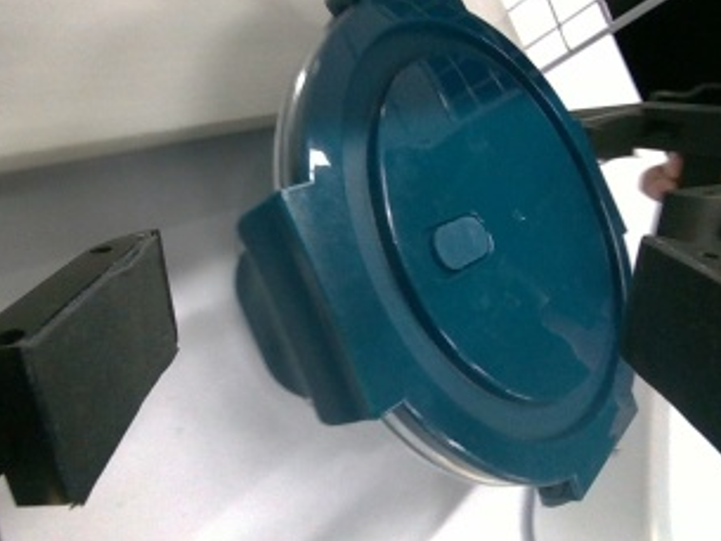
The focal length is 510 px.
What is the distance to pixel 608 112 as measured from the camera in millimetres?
230

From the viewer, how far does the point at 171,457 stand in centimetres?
14.0

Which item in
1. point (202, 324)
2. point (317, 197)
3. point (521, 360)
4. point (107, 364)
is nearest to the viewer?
point (107, 364)

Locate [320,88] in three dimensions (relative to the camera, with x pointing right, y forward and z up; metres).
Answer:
(-0.009, 0.115, 0.041)

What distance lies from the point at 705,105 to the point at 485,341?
18.5 centimetres

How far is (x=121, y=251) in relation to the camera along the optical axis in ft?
0.278

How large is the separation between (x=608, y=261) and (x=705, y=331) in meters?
0.107

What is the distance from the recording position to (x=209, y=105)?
16.0cm

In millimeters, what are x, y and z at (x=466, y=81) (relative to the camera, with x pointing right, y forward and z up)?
(32, 154, 57)

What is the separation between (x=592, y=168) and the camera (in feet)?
0.616

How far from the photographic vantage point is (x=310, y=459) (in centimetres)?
16.7

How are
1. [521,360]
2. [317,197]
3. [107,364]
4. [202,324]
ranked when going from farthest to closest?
[202,324], [521,360], [317,197], [107,364]

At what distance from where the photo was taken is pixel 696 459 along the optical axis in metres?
0.353

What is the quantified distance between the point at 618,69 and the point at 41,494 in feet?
1.744

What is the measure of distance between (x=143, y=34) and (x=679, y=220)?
0.170 m

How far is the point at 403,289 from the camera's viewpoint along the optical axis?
11.5 centimetres

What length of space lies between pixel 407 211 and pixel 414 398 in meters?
0.043

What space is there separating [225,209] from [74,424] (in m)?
0.111

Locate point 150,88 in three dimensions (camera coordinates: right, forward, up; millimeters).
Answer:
(-61, 149, 53)

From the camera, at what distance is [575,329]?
0.155 m

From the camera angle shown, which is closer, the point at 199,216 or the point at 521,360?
the point at 521,360

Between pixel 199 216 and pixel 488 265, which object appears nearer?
pixel 488 265

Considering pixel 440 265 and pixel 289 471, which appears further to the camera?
pixel 289 471
